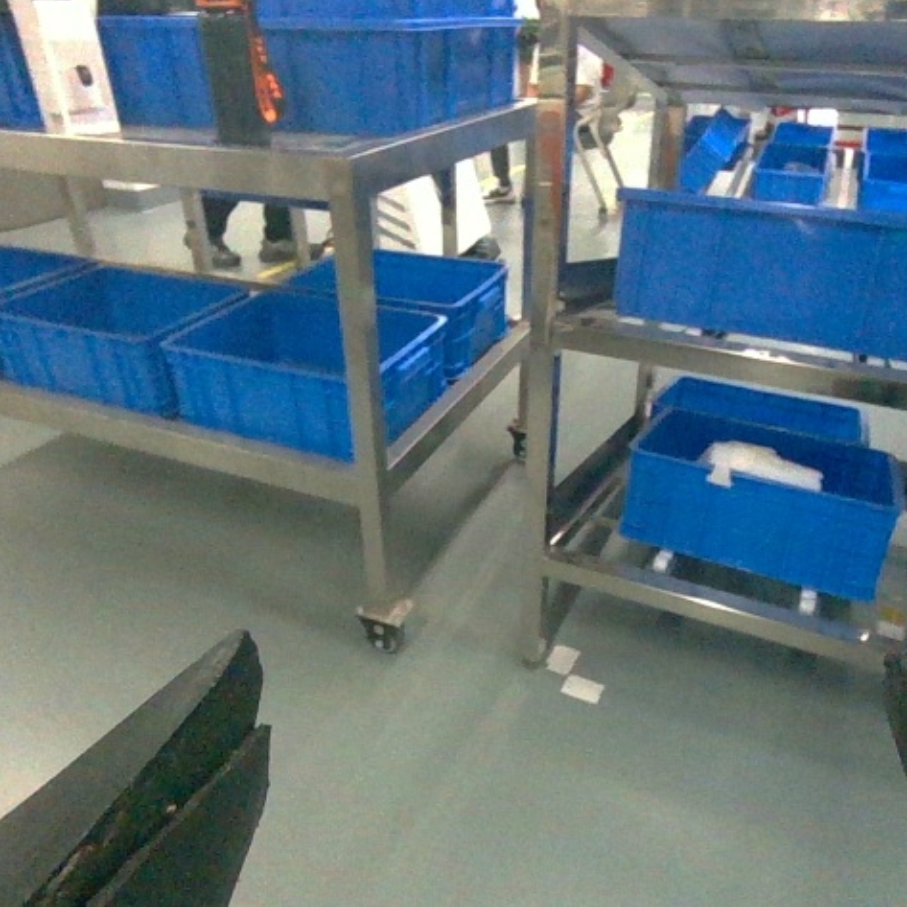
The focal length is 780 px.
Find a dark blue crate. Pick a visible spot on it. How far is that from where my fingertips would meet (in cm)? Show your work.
Where the fingertips would meet: pixel (582, 641), depth ≈ 10.0 cm
Dark blue crate: pixel (884, 284), depth ≈ 96.6 cm
Forward = object depth − fingertip depth = 96.6 − 10.0 = 86.6 cm
Right of the fingertips ≈ 45.6 cm
Down from the fingertips ≈ -25.1 cm
Straight-line distance = √(forward² + right² + down²) = √(86.6² + 45.6² + (-25.1)²) = 101.0 cm
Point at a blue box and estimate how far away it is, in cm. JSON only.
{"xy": [257, 369], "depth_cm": 131.7}
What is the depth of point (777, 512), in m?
1.23
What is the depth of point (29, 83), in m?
1.32
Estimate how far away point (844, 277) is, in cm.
98.0
